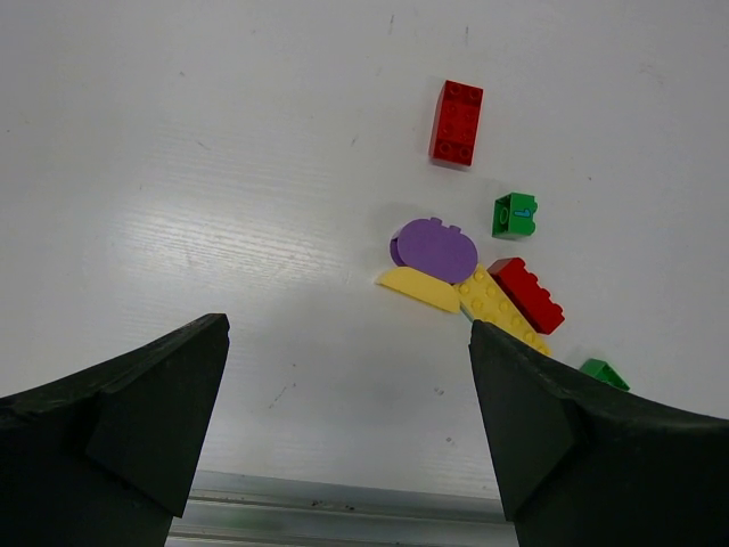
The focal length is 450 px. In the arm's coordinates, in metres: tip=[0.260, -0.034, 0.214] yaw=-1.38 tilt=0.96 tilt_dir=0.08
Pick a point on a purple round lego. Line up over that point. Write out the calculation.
Purple round lego: at (426, 245)
Spot straight below the gripper: (318, 315)
Error right in the image ≈ 0.077 m
Error up in the image ≈ 0.052 m
Image right, in the arm's axes = (cos(yaw), sin(yaw)) = (cos(-1.38), sin(-1.38)) = (0.190, -0.982)
Image up, in the arm's axes = (-sin(yaw), cos(yaw)) = (0.982, 0.190)
Move = error right × image right + error up × image up = 0.077 × (0.190, -0.982) + 0.052 × (0.982, 0.190) = (0.066, -0.066) m
New position = tip + move = (0.260, -0.034) + (0.066, -0.066) = (0.326, -0.100) m
Distance to move = √(0.066² + (-0.066)²) = 0.093 m
Already lined up (within 0.02 m)? 0.093 ≥ 0.02, so no
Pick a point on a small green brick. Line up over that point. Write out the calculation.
Small green brick: at (515, 210)
Spot straight below the gripper: (318, 315)
Error right in the image ≈ 0.147 m
Error up in the image ≈ 0.082 m
Image right, in the arm's axes = (cos(yaw), sin(yaw)) = (cos(-1.38), sin(-1.38)) = (0.190, -0.982)
Image up, in the arm's axes = (-sin(yaw), cos(yaw)) = (0.982, 0.190)
Move = error right × image right + error up × image up = 0.147 × (0.190, -0.982) + 0.082 × (0.982, 0.190) = (0.108, -0.129) m
New position = tip + move = (0.260, -0.034) + (0.108, -0.129) = (0.368, -0.163) m
Distance to move = √(0.108² + (-0.129)²) = 0.168 m
Already lined up (within 0.02 m)? 0.168 ≥ 0.02, so no
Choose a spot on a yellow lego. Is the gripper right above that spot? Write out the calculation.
Yellow lego: at (403, 279)
Spot straight below the gripper: (318, 315)
Error right in the image ≈ 0.060 m
Error up in the image ≈ 0.027 m
Image right, in the arm's axes = (cos(yaw), sin(yaw)) = (cos(-1.38), sin(-1.38)) = (0.190, -0.982)
Image up, in the arm's axes = (-sin(yaw), cos(yaw)) = (0.982, 0.190)
Move = error right × image right + error up × image up = 0.060 × (0.190, -0.982) + 0.027 × (0.982, 0.190) = (0.038, -0.054) m
New position = tip + move = (0.260, -0.034) + (0.038, -0.054) = (0.298, -0.088) m
Distance to move = √(0.038² + (-0.054)²) = 0.066 m
Lined up (within 0.02 m)? 0.066 ≥ 0.02, so no
